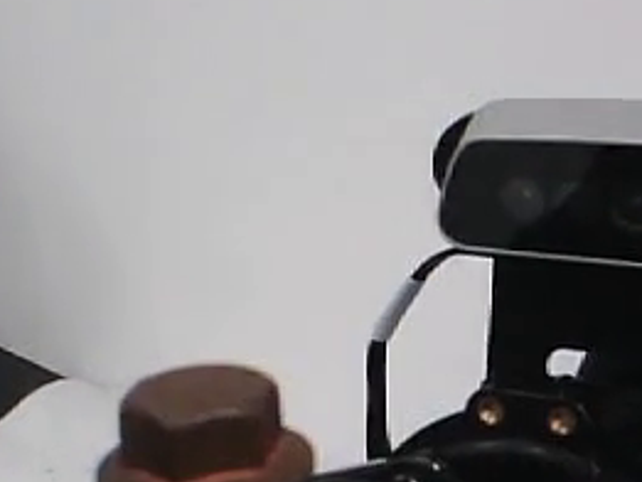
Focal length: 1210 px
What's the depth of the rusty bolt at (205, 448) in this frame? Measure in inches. about 4.2 in
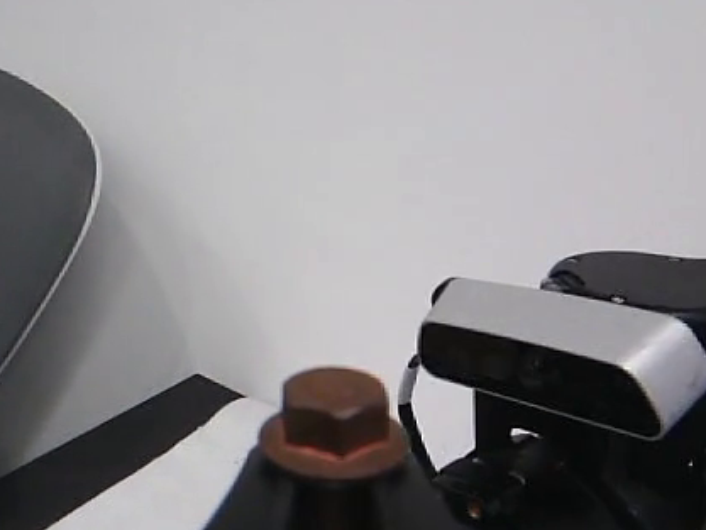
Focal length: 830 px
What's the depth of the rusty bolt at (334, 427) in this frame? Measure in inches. about 3.9 in
